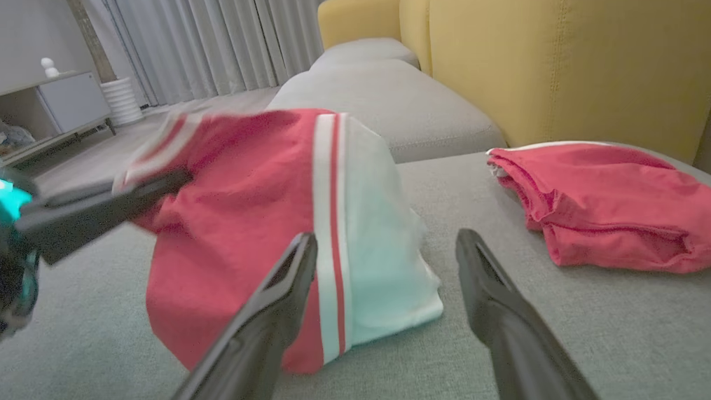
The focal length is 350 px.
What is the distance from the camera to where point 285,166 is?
185 mm

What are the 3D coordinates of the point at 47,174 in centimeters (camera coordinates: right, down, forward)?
(-184.1, -15.4, 215.4)

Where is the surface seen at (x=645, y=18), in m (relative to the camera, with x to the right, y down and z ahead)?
(0.411, -0.259, 0.458)

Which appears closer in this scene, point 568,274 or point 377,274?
point 377,274

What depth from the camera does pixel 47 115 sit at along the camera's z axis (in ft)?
7.431

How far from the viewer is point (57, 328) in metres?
0.268

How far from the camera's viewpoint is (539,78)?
0.553 metres

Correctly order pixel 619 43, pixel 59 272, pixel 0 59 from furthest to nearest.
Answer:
pixel 0 59 → pixel 619 43 → pixel 59 272

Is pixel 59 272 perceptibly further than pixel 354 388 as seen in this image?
Yes

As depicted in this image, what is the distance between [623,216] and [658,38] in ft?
1.429

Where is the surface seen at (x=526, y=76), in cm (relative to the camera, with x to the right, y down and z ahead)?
(29.5, -21.3, 58.2)

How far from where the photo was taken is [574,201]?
22.4 cm

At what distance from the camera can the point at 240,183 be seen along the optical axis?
0.619 ft

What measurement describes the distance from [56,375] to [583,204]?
37.1 cm

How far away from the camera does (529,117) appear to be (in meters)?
0.596

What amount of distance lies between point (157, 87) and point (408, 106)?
3.662 meters

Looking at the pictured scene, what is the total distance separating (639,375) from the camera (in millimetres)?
163

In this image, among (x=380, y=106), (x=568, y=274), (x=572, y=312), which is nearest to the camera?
(x=572, y=312)

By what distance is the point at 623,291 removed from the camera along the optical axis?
0.680 feet

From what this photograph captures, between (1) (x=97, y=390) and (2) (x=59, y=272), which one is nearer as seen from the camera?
(1) (x=97, y=390)

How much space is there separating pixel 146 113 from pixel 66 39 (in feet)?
2.555

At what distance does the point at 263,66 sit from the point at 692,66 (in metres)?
3.542

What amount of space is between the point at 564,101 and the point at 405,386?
53.4cm
